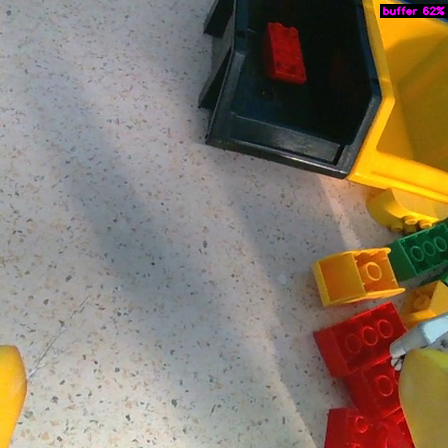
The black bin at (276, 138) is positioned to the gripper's right.
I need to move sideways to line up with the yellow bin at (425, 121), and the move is 212 mm right.
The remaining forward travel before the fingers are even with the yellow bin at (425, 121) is 348 mm.
